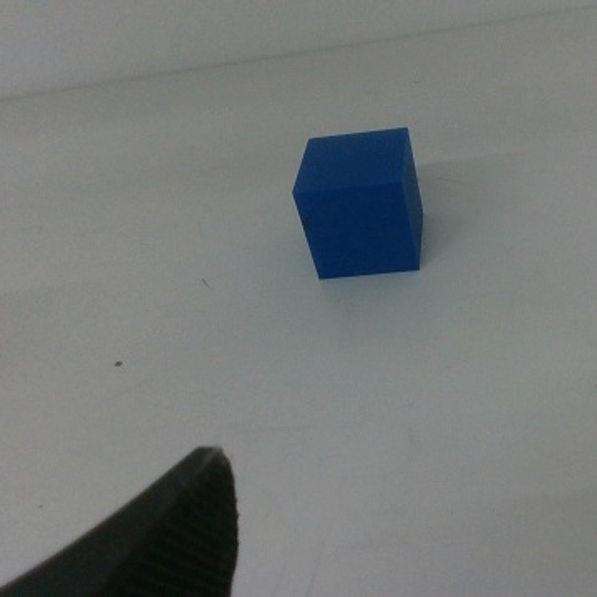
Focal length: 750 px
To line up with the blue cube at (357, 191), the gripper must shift left.
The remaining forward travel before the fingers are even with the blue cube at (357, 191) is 9.0 inches.
